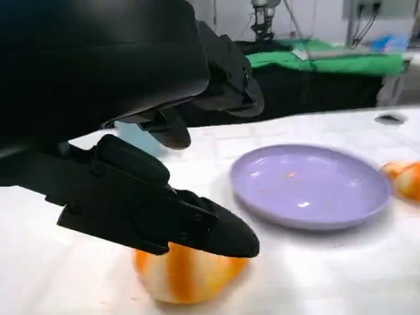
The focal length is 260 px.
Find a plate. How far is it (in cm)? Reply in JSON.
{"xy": [312, 191], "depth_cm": 34.6}
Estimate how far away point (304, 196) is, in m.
0.336
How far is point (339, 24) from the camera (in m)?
1.888
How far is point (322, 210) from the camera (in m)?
0.309
